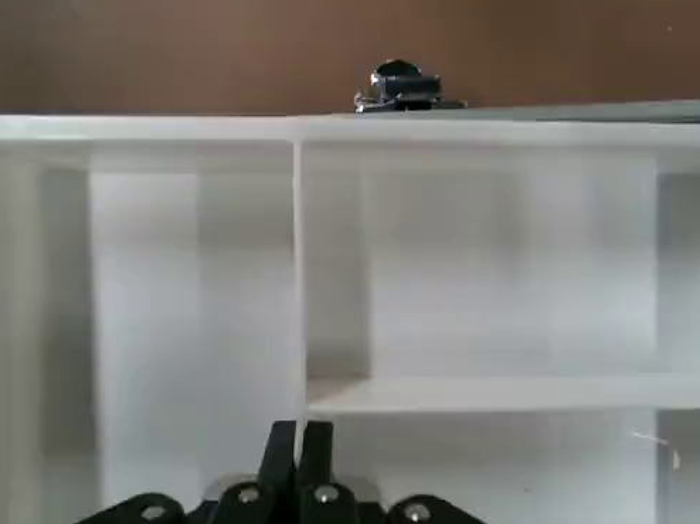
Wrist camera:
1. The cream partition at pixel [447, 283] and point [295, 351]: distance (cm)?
about 5 centimeters
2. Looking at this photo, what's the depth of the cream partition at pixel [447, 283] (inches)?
about 7 inches
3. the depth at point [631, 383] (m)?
about 0.17 meters
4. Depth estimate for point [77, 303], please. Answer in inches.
about 6 inches
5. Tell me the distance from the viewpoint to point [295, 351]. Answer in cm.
about 16 centimeters
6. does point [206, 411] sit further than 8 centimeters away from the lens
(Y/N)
Y
